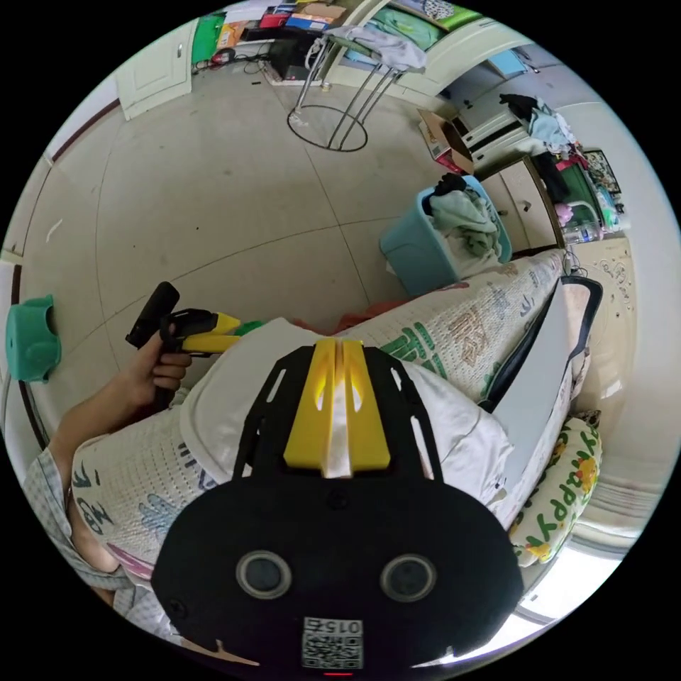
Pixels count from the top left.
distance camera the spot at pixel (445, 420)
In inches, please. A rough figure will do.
The spot at pixel (445, 420) sits 9in from the camera.
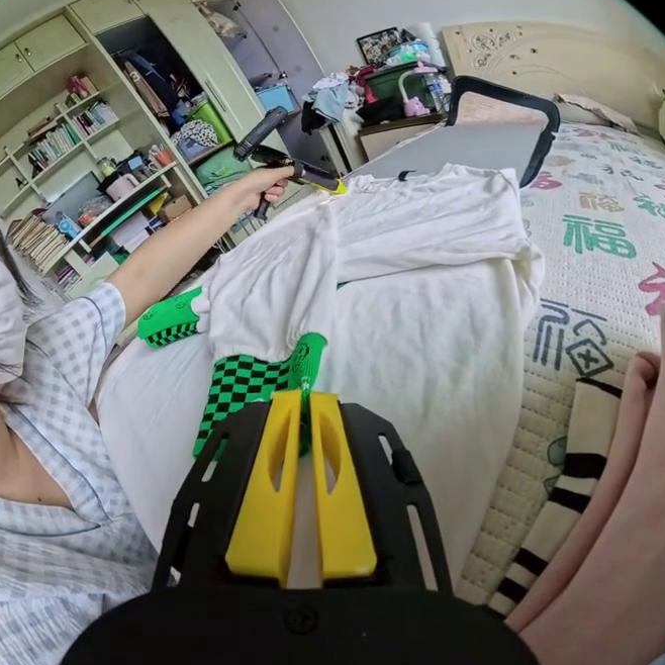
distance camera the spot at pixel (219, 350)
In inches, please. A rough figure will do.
The spot at pixel (219, 350) sits 11in from the camera.
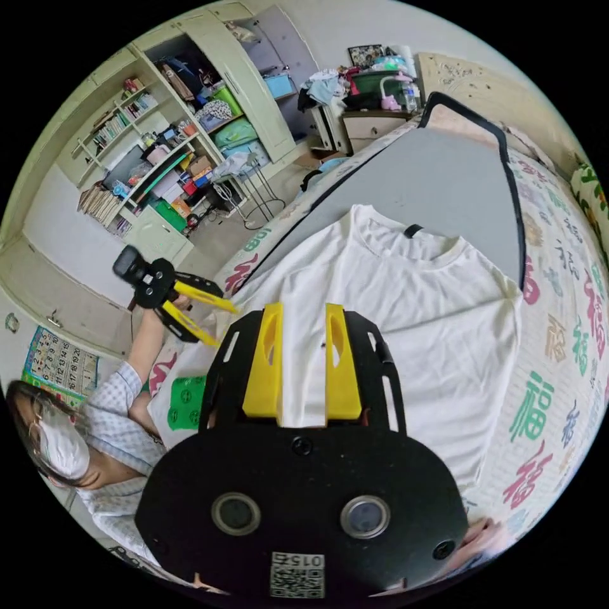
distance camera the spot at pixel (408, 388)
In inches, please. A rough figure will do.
The spot at pixel (408, 388) sits 7in from the camera.
